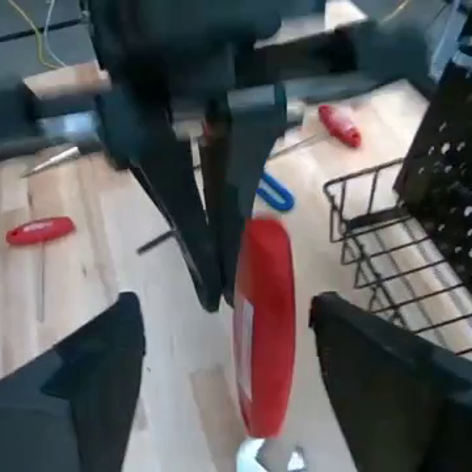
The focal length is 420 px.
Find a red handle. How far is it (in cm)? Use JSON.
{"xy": [43, 230], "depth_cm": 48.4}
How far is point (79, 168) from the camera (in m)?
0.556
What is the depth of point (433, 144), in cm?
37.5
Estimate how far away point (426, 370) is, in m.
0.064
